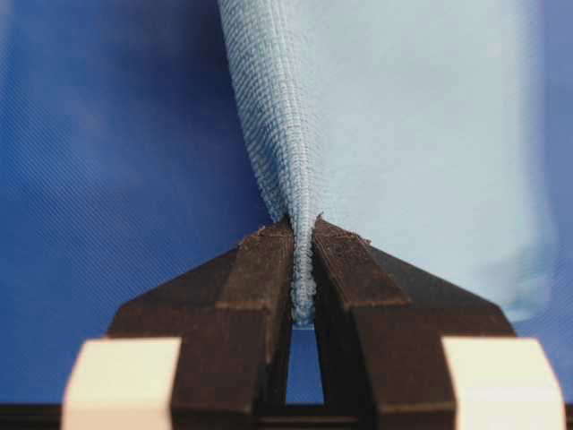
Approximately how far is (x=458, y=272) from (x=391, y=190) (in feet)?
0.131

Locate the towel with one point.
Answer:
(376, 117)

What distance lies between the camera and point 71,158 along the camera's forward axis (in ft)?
0.772

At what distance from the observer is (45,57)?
0.783 ft

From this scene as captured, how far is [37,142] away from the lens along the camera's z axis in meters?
0.236

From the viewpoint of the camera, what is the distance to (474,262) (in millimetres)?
214

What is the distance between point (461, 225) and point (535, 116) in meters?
0.051

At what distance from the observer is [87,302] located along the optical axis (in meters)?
0.230

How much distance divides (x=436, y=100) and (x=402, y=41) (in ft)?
0.084

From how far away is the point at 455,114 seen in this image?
0.704ft

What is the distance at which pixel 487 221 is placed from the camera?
215mm

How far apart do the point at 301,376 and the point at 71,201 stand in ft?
0.385

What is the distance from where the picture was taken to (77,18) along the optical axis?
239 mm

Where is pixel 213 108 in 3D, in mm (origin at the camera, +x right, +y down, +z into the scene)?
(-26, -42, 233)

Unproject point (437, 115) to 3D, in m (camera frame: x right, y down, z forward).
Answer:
(0.061, -0.036, 0.214)
